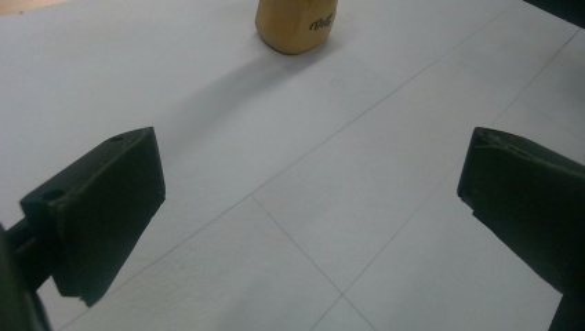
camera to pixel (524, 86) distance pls 348mm
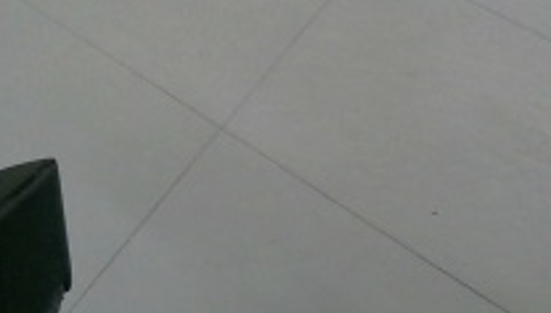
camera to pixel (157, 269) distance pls 180mm
